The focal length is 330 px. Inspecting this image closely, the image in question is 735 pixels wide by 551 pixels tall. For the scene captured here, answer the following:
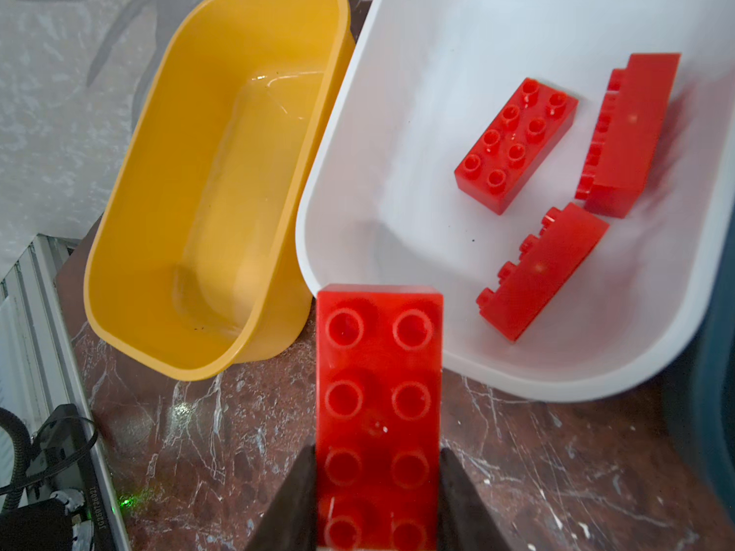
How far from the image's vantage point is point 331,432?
82 mm

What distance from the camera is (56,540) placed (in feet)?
0.80

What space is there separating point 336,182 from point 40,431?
1.140 feet

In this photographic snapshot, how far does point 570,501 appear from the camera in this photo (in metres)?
0.15

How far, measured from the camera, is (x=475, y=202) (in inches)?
7.84

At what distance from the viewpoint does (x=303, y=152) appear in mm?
177

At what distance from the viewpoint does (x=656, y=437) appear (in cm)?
14.8

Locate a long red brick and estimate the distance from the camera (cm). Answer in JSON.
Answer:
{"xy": [379, 384], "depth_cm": 8.1}

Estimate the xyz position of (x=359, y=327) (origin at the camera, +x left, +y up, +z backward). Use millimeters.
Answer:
(2, -12, -81)

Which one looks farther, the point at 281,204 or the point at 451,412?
the point at 281,204

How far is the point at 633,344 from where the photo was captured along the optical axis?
11.1 centimetres

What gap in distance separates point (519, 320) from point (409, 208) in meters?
0.10

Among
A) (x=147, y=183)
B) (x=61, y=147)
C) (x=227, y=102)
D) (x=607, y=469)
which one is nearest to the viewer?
(x=607, y=469)

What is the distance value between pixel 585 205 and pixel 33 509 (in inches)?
16.07

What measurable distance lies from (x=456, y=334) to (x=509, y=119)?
11.3cm

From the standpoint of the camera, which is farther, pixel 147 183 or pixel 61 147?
pixel 61 147

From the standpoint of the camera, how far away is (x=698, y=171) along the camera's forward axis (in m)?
0.12

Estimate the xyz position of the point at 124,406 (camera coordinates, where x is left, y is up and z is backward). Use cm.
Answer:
(20.9, -10.5, -28.9)
